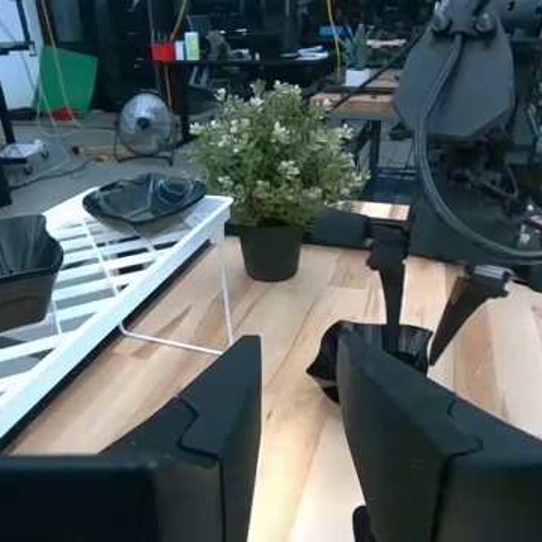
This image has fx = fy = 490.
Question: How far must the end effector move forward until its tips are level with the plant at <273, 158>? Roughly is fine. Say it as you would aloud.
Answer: forty-one centimetres

